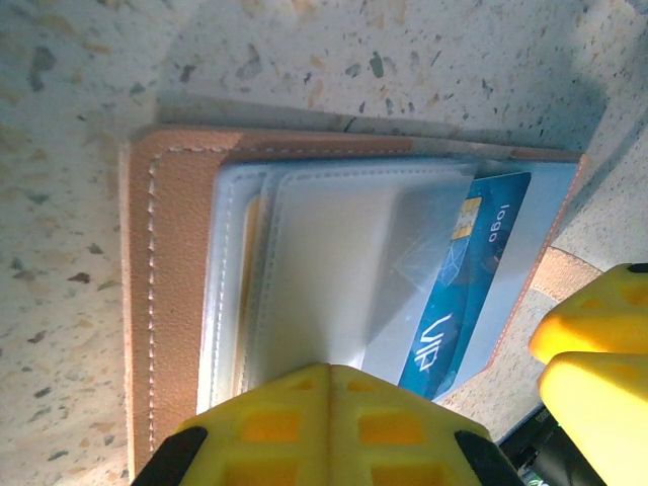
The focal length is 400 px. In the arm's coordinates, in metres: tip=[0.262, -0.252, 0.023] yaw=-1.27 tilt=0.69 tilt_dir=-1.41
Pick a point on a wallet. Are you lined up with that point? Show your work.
Wallet: pixel (172, 304)
Spot straight below the gripper: (297, 354)
Error right in the image: about -0.027 m
Error up in the image: about 0.035 m
Image right, in the arm's axes = (cos(yaw), sin(yaw)) = (cos(-1.27), sin(-1.27)) = (0.296, -0.955)
Image up, in the arm's axes = (-sin(yaw), cos(yaw)) = (0.955, 0.296)
Move = error right * image right + error up * image up = -0.027 * (0.296, -0.955) + 0.035 * (0.955, 0.296) = (0.025, 0.036) m
Target = tip + move = (0.262, -0.252) + (0.025, 0.036) = (0.287, -0.216) m
Distance to move = sqrt(0.025^2 + 0.036^2) = 0.044 m
Lined up (within 0.02 m)? 0.044 >= 0.02, so no
